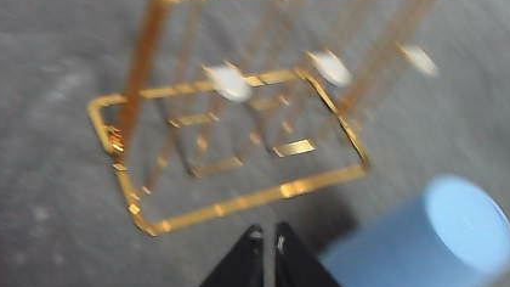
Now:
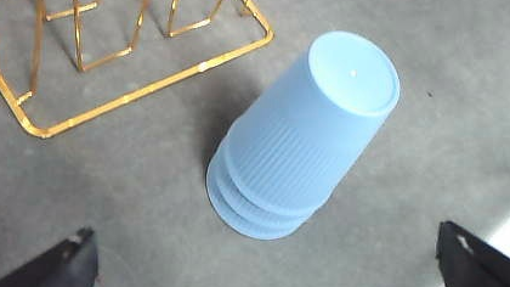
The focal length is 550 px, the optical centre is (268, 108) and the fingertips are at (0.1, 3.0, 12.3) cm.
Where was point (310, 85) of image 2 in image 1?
[426, 229]
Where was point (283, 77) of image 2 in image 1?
[390, 214]
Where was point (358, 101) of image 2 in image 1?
[476, 255]
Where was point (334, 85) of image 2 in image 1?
[452, 236]
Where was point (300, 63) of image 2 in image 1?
[414, 207]
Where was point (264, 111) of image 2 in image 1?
[370, 245]
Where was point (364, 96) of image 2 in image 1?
[481, 251]
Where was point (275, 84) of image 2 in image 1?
[379, 219]
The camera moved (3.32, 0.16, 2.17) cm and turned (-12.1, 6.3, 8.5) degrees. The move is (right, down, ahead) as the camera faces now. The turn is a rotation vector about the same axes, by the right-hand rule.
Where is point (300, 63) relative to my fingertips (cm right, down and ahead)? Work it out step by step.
Match in image 1: (414, 207)
Lens distortion: small
Without the rotation = (414, 207) rotated by (12.1, -6.3, -8.5) degrees = (354, 72)
Parallax in x = 354 - 300 = 54 px
Pixels from centre = 354 - 268 = 86 px
Depth = (focal length × move right - pixels from centre × move ahead) / parallax = (550 × 3.32 - 86 × 2.17) / 54 = (1826 - 186.62) / 54 = 1639.38 / 54 = 30.4 cm
Right of the camera = (x - centre x) × depth / focal length = (300 - 268) × 30.4 / 550 = 1.8 cm
Down from the camera = (y - centre y) × depth / focal length = (63 - 108) × 30.4 / 550 = -2.5 cm
From the fingertips = (right, down, depth) - fingertips = (1.8, -2.5, 30.4) - (0.1, 3.0, 12.3) = (1.7, -5.5, 18.1) cm
Between the fingers? no
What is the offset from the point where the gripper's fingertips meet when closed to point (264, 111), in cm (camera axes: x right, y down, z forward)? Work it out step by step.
Match in image 1: (370, 245)
Lens distortion: small
Without the rotation = (370, 245) rotated by (12.1, -6.3, -8.5) degrees = (316, 114)
Parallax in x = 316 - 264 = 52 px
Pixels from centre = 316 - 268 = 48 px
Depth = (focal length × move right - pixels from centre × move ahead) / parallax = (550 × 3.32 - 48 × 2.17) / 52 = (1826 - 104.16) / 52 = 1721.84 / 52 = 33.1 cm
Right of the camera = (x - centre x) × depth / focal length = (264 - 268) × 33.1 / 550 = -0.2 cm
Down from the camera = (y - centre y) × depth / focal length = (111 - 108) × 33.1 / 550 = 0.2 cm
From the fingertips = (right, down, depth) - fingertips = (-0.2, 0.2, 33.1) - (0.1, 3.0, 12.3) = (-0.3, -2.8, 20.8) cm
Between the fingers? no
